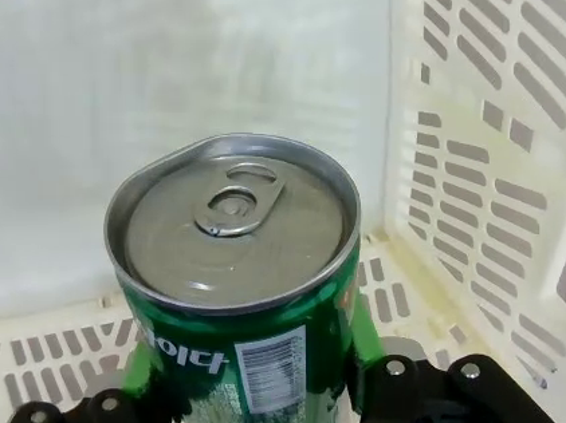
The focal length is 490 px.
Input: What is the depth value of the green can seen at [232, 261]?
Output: 9.6 cm from the camera.
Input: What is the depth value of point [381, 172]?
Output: 28.4 cm from the camera.
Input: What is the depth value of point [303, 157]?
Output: 11.3 cm from the camera.
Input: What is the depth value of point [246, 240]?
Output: 10.0 cm from the camera.
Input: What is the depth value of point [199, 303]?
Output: 9.0 cm from the camera.
